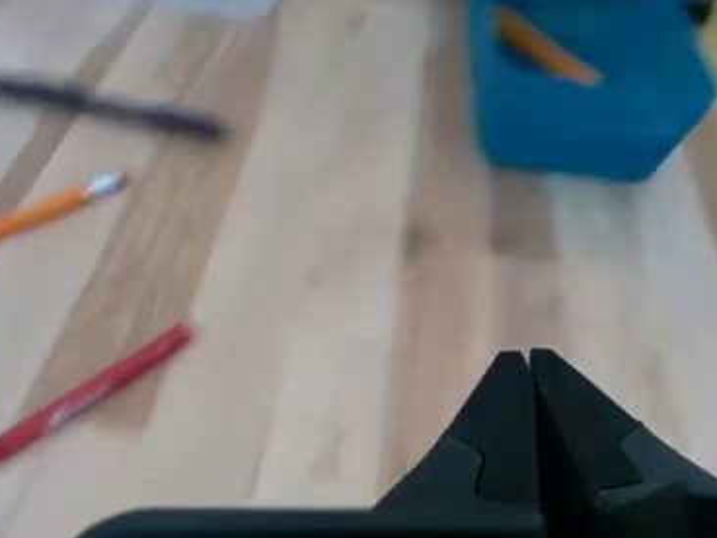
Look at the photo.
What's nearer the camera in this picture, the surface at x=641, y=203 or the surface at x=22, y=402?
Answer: The surface at x=22, y=402
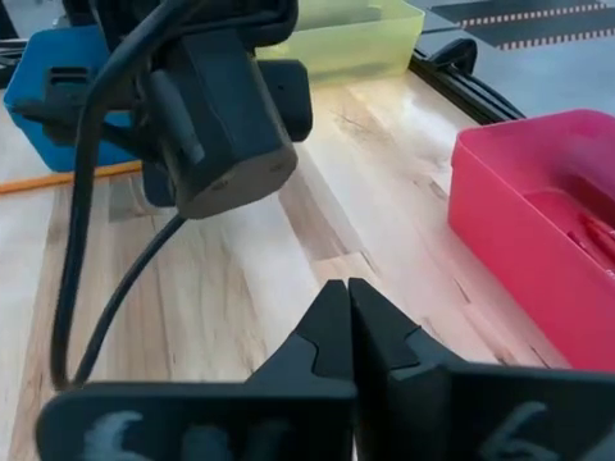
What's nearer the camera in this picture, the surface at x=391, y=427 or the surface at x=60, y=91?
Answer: The surface at x=391, y=427
